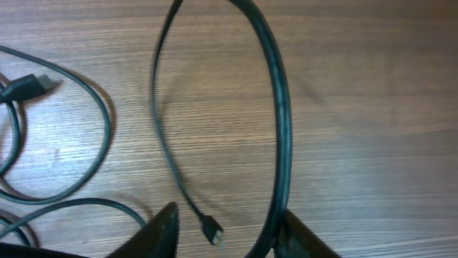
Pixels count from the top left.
Counting only the direction the gripper points, the small plug at (212,229) is ahead of the jaw tips by 9.8 centimetres.
The small plug at (212,229) is positioned to the gripper's left.
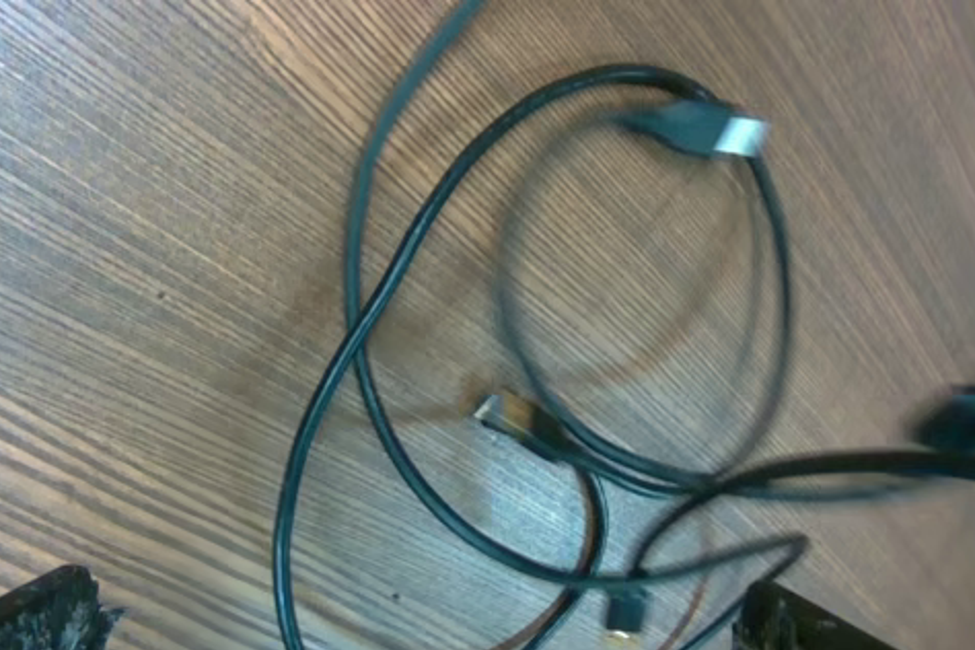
Counting only the direction the gripper points, the plug at (698,126) is ahead of the jaw tips by 20.9 centimetres.
The plug at (698,126) is positioned to the gripper's right.
